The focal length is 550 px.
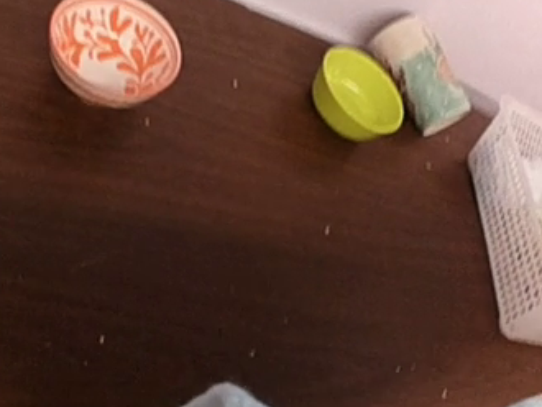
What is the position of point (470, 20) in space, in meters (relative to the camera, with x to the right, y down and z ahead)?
(0.280, -0.263, 0.722)

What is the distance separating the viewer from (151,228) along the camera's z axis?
1.424ft

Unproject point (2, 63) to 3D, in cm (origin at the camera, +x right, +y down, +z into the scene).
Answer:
(-23.0, -12.1, 42.7)

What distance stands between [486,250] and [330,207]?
0.839ft

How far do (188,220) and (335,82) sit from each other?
10.43 inches

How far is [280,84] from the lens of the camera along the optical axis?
0.605m

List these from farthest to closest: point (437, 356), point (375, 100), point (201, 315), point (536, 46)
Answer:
point (536, 46), point (375, 100), point (437, 356), point (201, 315)

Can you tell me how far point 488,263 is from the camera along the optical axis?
0.665 m

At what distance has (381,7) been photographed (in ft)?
2.283

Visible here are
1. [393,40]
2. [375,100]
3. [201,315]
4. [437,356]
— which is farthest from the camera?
[393,40]

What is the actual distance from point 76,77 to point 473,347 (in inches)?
19.22

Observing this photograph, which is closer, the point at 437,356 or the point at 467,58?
the point at 437,356

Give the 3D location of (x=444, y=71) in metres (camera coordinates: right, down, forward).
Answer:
(0.219, -0.170, 0.667)

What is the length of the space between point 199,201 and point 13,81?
192mm

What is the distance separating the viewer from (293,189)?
0.539 metres

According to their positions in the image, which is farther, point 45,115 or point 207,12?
point 207,12

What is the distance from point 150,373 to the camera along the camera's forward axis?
14.83 inches

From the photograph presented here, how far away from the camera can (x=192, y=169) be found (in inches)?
19.06

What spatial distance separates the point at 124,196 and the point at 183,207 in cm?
5.2

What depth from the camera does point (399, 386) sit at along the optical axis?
49.3cm

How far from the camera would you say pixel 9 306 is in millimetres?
344

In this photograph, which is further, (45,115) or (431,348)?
(431,348)

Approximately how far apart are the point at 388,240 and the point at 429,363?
13.8cm
